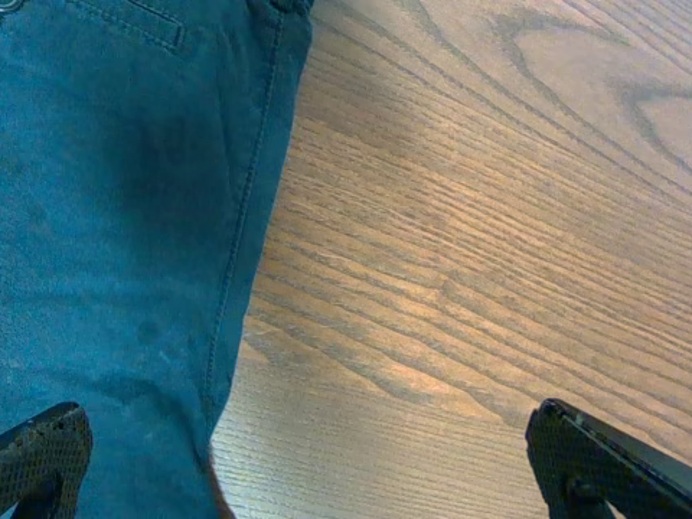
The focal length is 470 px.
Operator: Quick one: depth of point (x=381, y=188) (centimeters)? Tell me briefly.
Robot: Seen from the camera, point (x=381, y=188) lies at a depth of 28.7 centimeters.
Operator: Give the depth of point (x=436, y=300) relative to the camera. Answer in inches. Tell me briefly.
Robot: The estimated depth of point (x=436, y=300) from the camera is 11.7 inches.
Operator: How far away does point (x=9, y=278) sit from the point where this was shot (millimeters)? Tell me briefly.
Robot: From the viewpoint of this photo, point (x=9, y=278) is 173 millimeters away.
